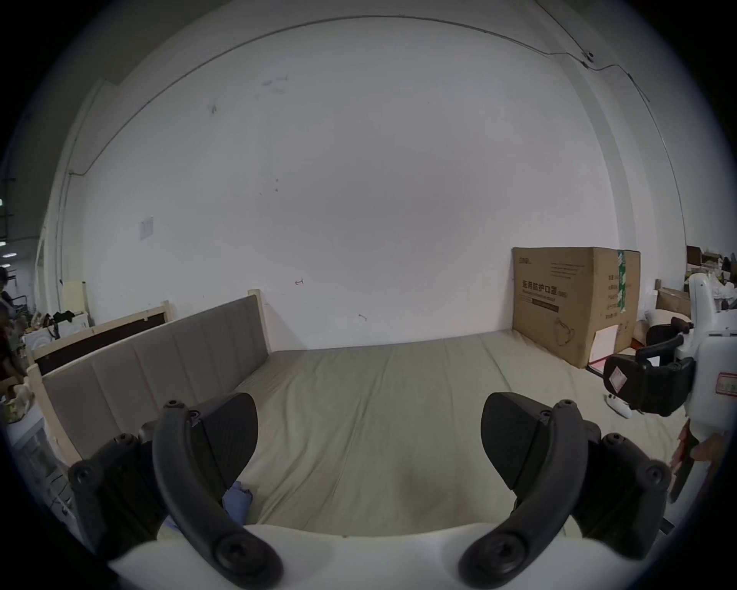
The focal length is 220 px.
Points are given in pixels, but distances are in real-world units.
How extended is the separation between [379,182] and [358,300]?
2.140ft

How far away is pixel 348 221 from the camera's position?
43.65 inches

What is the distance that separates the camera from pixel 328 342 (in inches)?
48.16

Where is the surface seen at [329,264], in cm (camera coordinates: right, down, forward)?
(-20.8, -16.7, 114.9)

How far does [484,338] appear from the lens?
43.10 inches

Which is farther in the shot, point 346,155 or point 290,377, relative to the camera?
point 346,155

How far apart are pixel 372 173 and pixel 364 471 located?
4.105 ft

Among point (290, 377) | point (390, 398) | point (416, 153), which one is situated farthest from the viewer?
point (416, 153)

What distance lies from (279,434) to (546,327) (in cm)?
121.8

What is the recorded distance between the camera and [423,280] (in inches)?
45.43

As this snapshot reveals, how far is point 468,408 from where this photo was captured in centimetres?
56.9

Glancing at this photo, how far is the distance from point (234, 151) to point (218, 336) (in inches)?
45.68

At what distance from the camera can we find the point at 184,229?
1120 millimetres

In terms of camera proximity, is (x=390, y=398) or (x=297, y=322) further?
(x=297, y=322)

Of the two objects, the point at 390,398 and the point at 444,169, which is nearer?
the point at 390,398

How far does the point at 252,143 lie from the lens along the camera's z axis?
40.26 inches

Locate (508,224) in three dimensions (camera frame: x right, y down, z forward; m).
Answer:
(0.831, -0.425, 1.083)

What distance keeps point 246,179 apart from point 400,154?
3.018 feet

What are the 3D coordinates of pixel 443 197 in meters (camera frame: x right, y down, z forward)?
(0.406, -0.537, 1.073)

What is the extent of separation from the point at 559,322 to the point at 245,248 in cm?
170.5

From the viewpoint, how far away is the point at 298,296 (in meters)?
1.182

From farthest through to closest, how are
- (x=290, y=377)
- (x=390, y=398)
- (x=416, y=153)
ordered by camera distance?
(x=416, y=153) > (x=290, y=377) > (x=390, y=398)

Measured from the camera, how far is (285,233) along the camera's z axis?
3.688 ft
